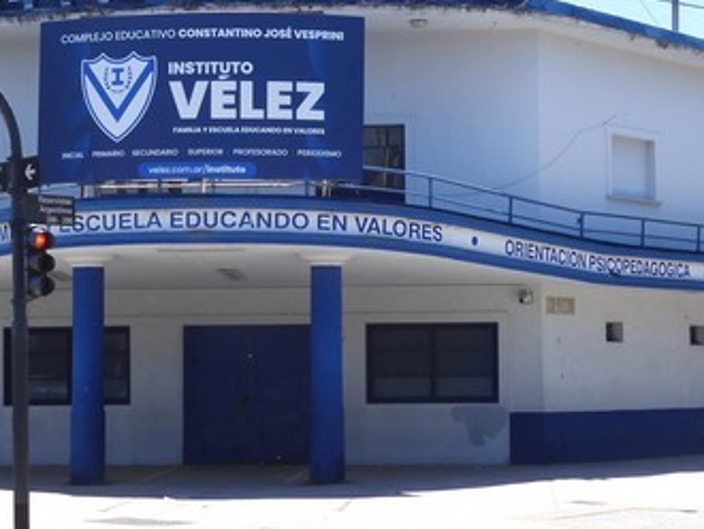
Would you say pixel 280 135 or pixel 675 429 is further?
pixel 675 429

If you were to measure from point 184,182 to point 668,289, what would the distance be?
9302 millimetres

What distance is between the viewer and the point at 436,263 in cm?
2624

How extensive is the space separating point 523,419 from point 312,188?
6097 millimetres

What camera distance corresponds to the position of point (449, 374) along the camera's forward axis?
28.8 metres

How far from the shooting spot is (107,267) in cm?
2668

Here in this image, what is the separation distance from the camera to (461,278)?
2811 cm

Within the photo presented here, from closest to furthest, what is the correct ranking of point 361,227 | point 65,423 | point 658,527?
point 658,527 → point 361,227 → point 65,423

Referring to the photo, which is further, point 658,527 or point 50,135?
point 50,135

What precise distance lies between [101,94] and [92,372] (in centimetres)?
404

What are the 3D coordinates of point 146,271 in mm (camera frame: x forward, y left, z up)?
(27233, 3269, -119)

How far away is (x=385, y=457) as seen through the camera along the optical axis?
94.8 feet

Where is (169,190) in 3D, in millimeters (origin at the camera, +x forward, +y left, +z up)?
(25307, 2692, 1086)

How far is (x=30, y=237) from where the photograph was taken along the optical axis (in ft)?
60.2

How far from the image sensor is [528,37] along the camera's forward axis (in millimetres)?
29336

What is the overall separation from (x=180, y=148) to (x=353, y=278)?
181 inches

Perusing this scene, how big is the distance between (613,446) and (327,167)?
27.2 feet

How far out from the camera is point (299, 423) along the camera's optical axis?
96.3ft

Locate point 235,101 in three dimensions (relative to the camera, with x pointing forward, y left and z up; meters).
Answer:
(24.86, 1.69, 2.37)

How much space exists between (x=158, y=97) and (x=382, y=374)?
22.2 feet

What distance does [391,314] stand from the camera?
28895 millimetres

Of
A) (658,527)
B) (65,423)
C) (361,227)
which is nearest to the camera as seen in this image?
(658,527)
